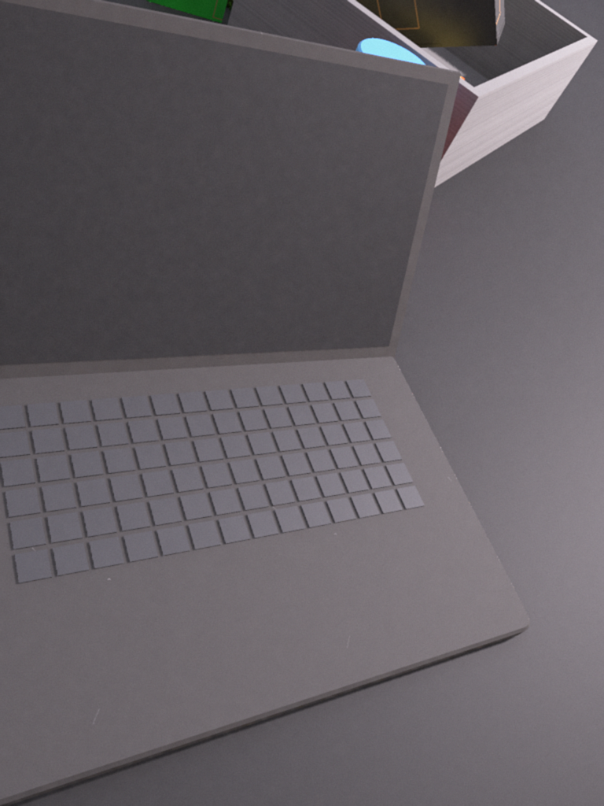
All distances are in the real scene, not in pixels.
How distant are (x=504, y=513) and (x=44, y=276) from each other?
1.183ft

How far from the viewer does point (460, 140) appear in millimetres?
726

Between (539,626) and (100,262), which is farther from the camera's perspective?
(539,626)

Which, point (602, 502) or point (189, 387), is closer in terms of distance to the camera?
point (189, 387)

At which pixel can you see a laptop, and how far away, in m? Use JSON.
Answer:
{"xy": [213, 387], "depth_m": 0.475}

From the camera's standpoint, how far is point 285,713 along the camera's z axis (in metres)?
0.37

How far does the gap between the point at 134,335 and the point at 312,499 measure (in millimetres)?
157

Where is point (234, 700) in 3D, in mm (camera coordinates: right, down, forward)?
(-35, 153, 356)

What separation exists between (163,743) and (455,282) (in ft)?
1.64

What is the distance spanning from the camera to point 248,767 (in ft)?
1.15

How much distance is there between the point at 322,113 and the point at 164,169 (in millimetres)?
109

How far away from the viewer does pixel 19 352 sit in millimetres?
417

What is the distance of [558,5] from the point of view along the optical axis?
1.42m

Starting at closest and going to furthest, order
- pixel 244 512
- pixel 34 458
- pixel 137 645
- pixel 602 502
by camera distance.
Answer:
1. pixel 137 645
2. pixel 34 458
3. pixel 244 512
4. pixel 602 502

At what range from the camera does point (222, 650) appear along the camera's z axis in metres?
0.37

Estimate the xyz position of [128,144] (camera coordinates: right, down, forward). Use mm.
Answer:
(-99, -147, 392)

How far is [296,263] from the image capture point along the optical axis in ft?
1.57

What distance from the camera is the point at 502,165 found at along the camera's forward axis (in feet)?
2.88
